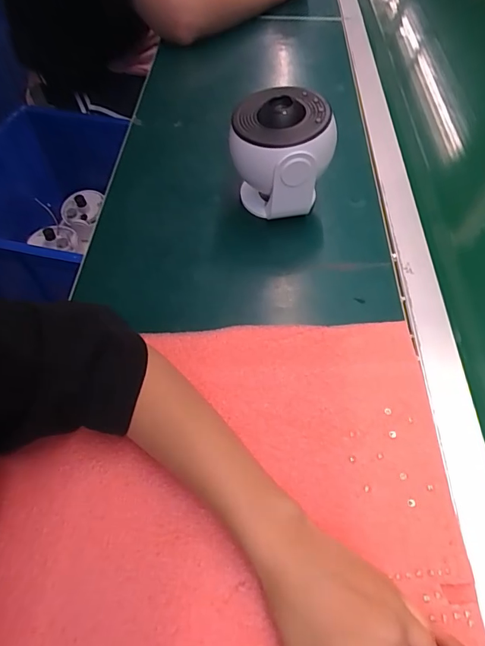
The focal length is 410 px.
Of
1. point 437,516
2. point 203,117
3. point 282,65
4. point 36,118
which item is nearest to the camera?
point 437,516

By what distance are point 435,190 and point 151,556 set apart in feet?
4.278

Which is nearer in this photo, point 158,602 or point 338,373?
point 158,602

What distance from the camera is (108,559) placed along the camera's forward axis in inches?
11.35

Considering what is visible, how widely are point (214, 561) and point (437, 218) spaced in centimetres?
127.8

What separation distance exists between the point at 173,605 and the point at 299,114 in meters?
0.441

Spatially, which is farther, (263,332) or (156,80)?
(156,80)

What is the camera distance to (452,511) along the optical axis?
30.4cm

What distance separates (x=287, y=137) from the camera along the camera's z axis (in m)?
0.414

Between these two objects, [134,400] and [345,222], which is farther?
[345,222]

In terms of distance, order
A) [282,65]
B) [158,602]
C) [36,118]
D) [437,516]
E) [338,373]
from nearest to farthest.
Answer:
1. [158,602]
2. [437,516]
3. [338,373]
4. [282,65]
5. [36,118]

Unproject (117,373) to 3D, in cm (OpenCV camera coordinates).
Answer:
(-8.7, 3.5, 29.0)

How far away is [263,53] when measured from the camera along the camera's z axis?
71.4 cm

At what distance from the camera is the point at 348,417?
35.0cm

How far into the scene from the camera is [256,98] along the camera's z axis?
44.8 centimetres

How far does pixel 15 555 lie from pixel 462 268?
1.336 metres

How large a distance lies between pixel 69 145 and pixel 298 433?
3.016ft

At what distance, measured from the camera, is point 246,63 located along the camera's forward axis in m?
0.702

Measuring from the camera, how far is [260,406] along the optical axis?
0.354 m

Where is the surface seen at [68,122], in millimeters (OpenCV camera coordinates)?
(-391, -451, 928)

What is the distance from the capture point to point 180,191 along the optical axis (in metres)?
0.527

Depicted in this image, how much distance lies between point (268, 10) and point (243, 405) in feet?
2.715

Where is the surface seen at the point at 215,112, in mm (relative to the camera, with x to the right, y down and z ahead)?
(-41, -323, 633)
